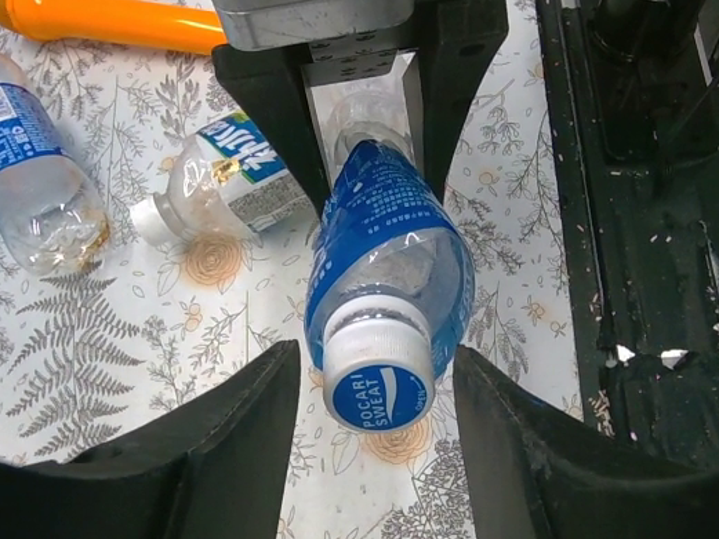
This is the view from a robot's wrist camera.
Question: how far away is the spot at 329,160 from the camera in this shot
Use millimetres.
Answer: The camera is 231 millimetres from the spot at 329,160.

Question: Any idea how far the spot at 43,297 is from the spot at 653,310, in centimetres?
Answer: Roughly 41.1 centimetres.

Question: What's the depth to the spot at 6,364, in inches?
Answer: About 15.0 inches.

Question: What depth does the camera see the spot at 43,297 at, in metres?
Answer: About 0.395 metres from the camera.

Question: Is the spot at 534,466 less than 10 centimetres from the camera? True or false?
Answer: true

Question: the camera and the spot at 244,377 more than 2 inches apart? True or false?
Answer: true

